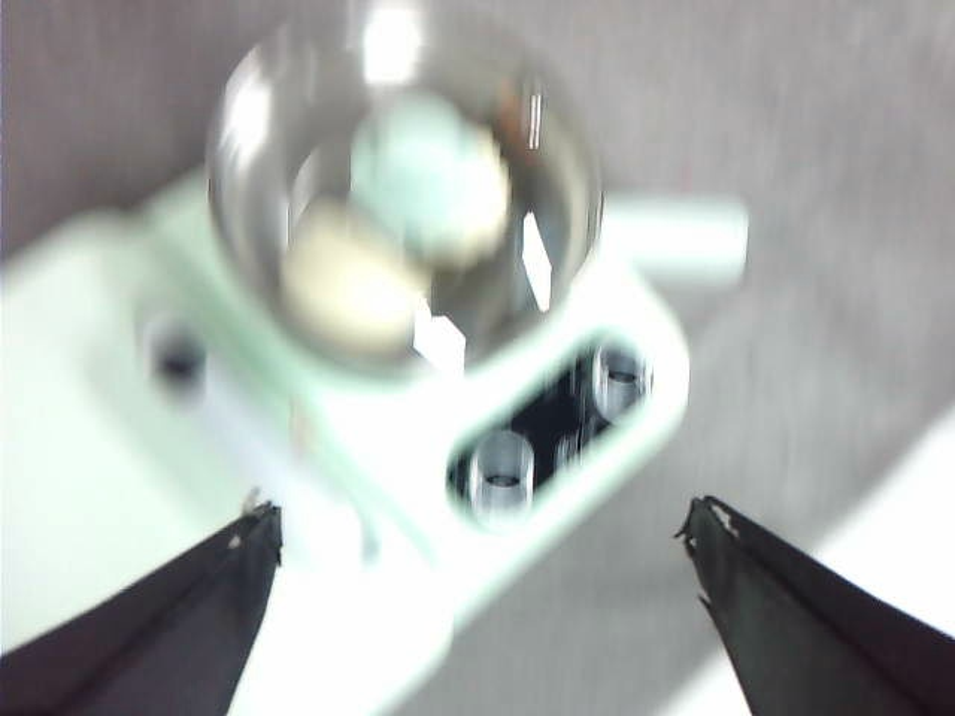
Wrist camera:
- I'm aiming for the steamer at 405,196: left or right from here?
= left
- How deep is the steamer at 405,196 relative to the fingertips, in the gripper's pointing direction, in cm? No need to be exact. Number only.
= 14
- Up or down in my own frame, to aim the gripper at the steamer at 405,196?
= up
